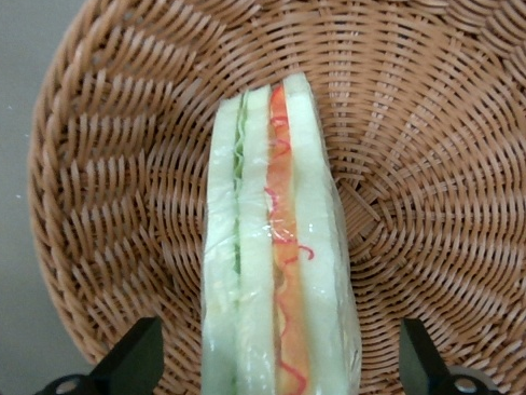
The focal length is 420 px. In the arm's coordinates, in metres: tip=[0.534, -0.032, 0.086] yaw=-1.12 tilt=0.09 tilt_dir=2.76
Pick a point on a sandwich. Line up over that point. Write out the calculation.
Sandwich: at (280, 274)
Where the gripper would land: (284, 326)
Error right in the picture ≈ 0.000 m
Error up in the picture ≈ 0.025 m
Picture right, in the arm's axes = (cos(yaw), sin(yaw)) = (cos(-1.12), sin(-1.12)) = (0.436, -0.900)
Picture up, in the arm's axes = (-sin(yaw), cos(yaw)) = (0.900, 0.436)
Move = error right · picture right + error up · picture up = 0.000 · (0.436, -0.900) + 0.025 · (0.900, 0.436) = (0.023, 0.011) m
Goal = tip + move = (0.534, -0.032) + (0.023, 0.011) = (0.557, -0.021) m
Length of the move = √(0.023² + 0.011²) = 0.025 m
Lined up already (within 0.02 m)? 0.025 ≥ 0.02, so no
